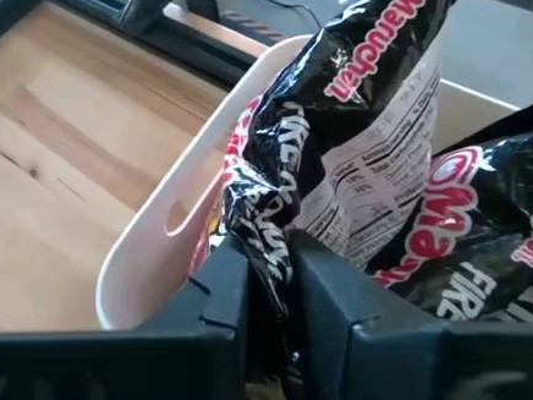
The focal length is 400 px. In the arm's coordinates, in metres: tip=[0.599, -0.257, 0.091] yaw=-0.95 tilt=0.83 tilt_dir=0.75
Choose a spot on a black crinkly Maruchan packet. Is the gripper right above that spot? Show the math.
Black crinkly Maruchan packet: pixel (349, 168)
Going straight down, the gripper lands at: (271, 247)
Gap right in the picture ≈ 0.022 m
Gap up in the picture ≈ 0.016 m
Picture right, in the arm's axes = (cos(yaw), sin(yaw)) = (cos(-0.95), sin(-0.95)) = (0.582, -0.813)
Picture up, in the arm's axes = (-sin(yaw), cos(yaw)) = (0.813, 0.582)
Move = gap right * picture right + gap up * picture up = 0.022 * (0.582, -0.813) + 0.016 * (0.813, 0.582) = (0.026, -0.009) m
New position = tip + move = (0.599, -0.257) + (0.026, -0.009) = (0.625, -0.266) m
Length of the move = sqrt(0.026^2 + (-0.009)^2) = 0.028 m
Lined up (within 0.02 m)? 0.028 >= 0.02, so no
